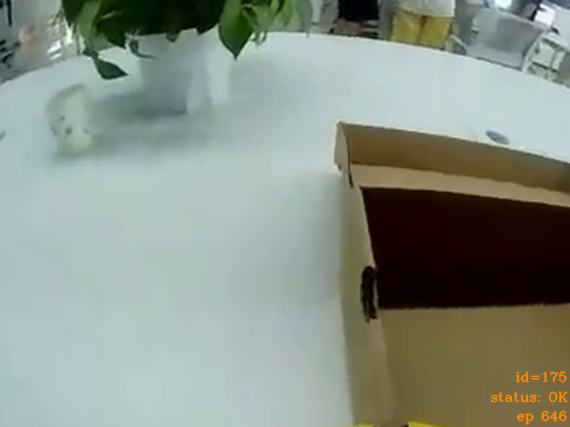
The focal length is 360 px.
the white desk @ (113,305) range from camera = 25.3 cm.
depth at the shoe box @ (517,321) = 21.2 cm.
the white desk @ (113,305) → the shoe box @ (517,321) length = 31.2 cm.
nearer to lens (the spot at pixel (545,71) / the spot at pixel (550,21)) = The spot at pixel (550,21).
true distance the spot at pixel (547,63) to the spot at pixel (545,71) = 17.8 cm.
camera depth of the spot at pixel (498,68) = 87.0 cm.
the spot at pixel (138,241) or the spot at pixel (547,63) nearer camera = The spot at pixel (138,241).
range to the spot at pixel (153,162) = 40.5 cm.
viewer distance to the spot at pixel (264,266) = 27.7 cm.
